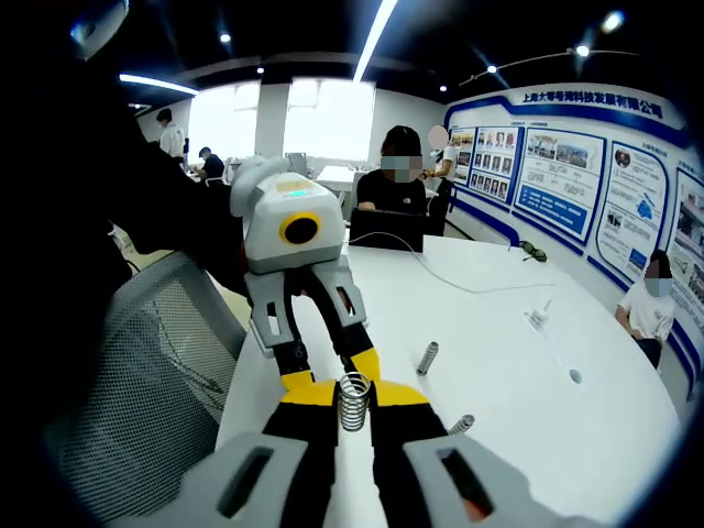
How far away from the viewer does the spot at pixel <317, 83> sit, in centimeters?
334.9
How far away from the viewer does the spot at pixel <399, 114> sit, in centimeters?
380.8
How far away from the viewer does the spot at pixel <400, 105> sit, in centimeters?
371.2
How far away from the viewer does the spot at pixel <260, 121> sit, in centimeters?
358.8
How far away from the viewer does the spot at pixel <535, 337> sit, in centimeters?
37.0
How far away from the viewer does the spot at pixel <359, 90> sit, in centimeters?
351.3
